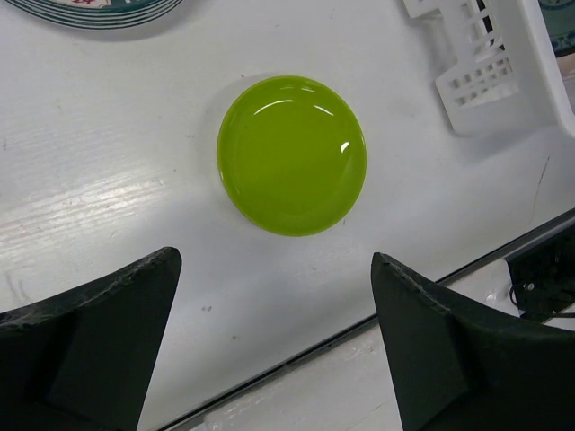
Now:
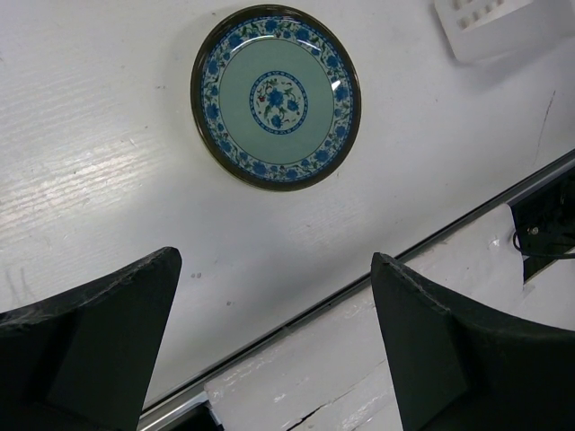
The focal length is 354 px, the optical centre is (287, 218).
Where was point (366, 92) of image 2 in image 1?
[371, 153]
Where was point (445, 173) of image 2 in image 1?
[444, 227]
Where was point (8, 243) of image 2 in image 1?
[41, 267]
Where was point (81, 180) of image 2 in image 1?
[112, 213]
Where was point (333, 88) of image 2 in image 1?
[342, 149]
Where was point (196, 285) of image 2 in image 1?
[206, 318]
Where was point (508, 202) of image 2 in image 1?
[505, 257]
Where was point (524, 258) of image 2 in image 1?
[520, 312]
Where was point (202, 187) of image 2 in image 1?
[219, 227]
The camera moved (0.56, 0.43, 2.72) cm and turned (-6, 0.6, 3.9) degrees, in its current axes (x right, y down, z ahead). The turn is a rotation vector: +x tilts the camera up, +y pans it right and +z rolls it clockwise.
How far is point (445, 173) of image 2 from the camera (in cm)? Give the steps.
Match in image 1: (444, 227)
Lens distortion: small
Corrected for the turn = (444, 227) rotated by (6, -0.6, -3.9) degrees = (439, 179)
Parallax in x = 439 - 445 = -6 px, too small to triangulate
Depth by eye ≈ 39.3 cm
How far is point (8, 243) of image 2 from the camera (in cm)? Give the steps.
Match in image 1: (41, 267)
Lens distortion: small
Corrected for the turn = (41, 267) rotated by (6, -0.6, -3.9) degrees = (41, 246)
Parallax in x = 41 - 8 = 33 px
Pixels from centre = 41 - 287 = -246 px
Depth = (focal length × move right - pixels from centre × move ahead) / parallax = (354 × 0.56 - (-246) × 2.72) / 33 = (198.24 - (-669.12)) / 33 = 867.36 / 33 = 26.3 cm
